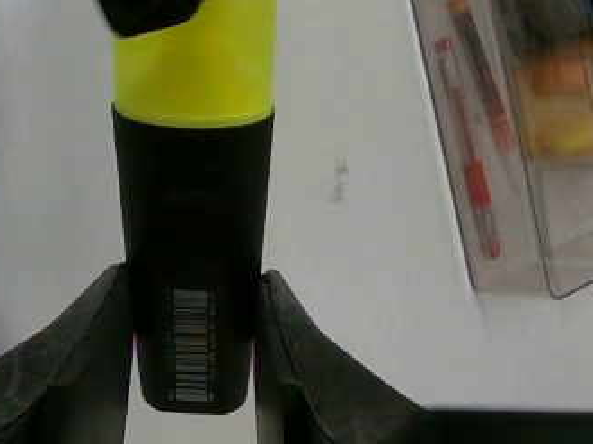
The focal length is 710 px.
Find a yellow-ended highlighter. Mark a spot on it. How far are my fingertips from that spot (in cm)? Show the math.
Where the fingertips would meet: pixel (192, 285), depth: about 14.9 cm
Yellow-ended highlighter: pixel (194, 81), depth: about 11.1 cm
Forward = object depth - fingertip depth = 11.1 - 14.9 = -3.8 cm
Right of the fingertips: about 0.2 cm
Down from the fingertips: about -3.7 cm
Distance = sqrt(forward^2 + right^2 + down^2) = sqrt((-3.8)^2 + 0.2^2 + (-3.7)^2) = 5.3 cm
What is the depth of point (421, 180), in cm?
45.6
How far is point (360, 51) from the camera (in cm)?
43.5
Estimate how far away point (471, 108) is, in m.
0.48
